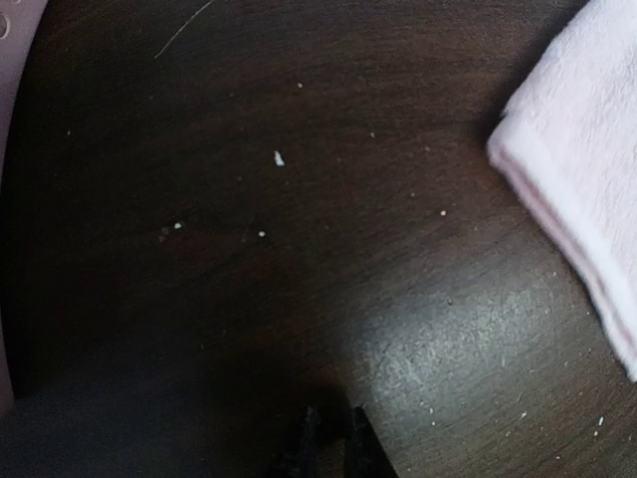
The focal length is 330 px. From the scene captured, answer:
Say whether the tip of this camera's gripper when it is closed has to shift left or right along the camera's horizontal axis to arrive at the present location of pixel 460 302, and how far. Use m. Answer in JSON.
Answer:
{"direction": "right", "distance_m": 0.042}

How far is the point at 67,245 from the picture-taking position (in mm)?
83

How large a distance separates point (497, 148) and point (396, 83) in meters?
0.040

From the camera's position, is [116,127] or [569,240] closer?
[116,127]

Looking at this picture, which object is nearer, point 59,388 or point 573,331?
point 59,388

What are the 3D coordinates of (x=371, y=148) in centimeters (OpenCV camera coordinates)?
(1.3, -2.9, 9.5)

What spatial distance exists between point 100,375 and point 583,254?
18.2cm

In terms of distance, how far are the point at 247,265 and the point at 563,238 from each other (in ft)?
0.374

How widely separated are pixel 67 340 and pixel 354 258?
0.318ft

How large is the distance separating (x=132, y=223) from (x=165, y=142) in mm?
25

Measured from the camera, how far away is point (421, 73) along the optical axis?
9.7cm

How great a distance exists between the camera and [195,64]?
87 mm

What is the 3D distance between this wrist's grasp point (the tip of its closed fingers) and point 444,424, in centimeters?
4.2

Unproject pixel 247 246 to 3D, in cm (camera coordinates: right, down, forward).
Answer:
(-2.2, -0.1, 9.1)

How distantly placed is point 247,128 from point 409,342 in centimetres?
8.0

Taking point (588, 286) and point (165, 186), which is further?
point (588, 286)

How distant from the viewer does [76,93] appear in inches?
3.21

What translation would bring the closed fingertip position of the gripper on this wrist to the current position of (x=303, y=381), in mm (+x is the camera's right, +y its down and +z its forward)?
(-8, -13, 2)

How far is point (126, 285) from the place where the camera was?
0.087 metres

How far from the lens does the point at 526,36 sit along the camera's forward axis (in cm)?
10.3

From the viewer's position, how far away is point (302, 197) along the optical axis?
0.093 metres

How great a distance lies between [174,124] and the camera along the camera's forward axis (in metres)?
0.087

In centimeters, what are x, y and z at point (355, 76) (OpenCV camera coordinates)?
(0.9, -5.3, 9.4)

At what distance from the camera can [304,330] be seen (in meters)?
0.094

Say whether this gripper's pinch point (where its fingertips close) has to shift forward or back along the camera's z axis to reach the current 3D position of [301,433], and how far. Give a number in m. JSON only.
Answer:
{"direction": "back", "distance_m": 0.017}
